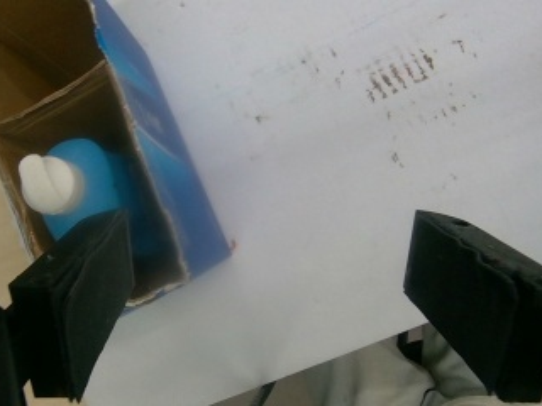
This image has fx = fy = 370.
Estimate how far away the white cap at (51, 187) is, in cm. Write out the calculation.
Real size ≈ 3.3 cm
Endpoints: (51, 156), (51, 213)
Size in the image = 213 - 156 = 57 px
Distance from the camera = focal length · real size / size in the image = 370 · 3.3 / 57 = 21.4 cm
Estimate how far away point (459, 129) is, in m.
0.361
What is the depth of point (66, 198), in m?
0.208
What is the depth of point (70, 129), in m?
0.292
